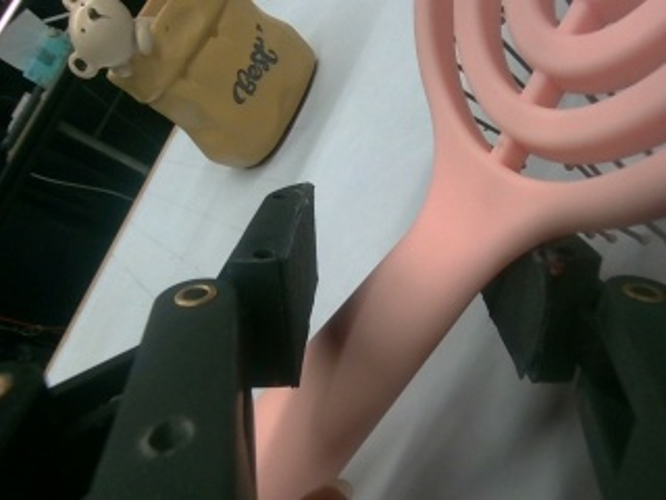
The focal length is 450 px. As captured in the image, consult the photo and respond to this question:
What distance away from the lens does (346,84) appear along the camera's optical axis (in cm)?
22.3

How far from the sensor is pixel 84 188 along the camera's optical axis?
148.7 cm

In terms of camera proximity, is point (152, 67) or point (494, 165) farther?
point (152, 67)

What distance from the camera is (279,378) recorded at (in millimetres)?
79

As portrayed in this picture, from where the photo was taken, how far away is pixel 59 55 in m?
1.144

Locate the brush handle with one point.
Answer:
(392,313)

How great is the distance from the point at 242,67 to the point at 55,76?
1124 mm

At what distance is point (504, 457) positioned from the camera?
0.324ft

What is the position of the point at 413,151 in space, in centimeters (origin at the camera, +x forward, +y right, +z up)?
(16.5, 3.0, 3.7)

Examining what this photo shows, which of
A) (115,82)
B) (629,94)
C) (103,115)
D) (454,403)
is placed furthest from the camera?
(103,115)

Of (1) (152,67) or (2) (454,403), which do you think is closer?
(2) (454,403)

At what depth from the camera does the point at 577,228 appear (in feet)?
0.202

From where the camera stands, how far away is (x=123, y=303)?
0.328m

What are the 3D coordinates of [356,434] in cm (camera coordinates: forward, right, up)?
(8.8, 0.5, -3.6)

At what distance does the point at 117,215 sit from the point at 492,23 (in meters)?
1.650

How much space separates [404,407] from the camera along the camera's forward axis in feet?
0.406

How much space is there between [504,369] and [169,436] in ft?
0.272

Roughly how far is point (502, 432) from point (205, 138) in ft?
0.659
